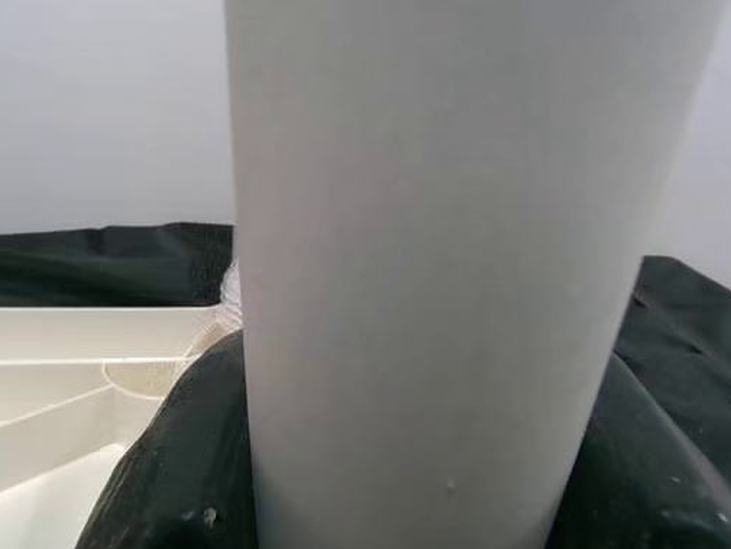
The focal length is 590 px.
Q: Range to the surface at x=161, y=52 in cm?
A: 40.6 cm
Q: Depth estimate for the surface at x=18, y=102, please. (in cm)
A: 40.1 cm
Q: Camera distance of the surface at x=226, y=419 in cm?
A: 6.3 cm
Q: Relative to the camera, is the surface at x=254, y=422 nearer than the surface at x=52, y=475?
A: yes
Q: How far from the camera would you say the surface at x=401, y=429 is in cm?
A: 5.5 cm
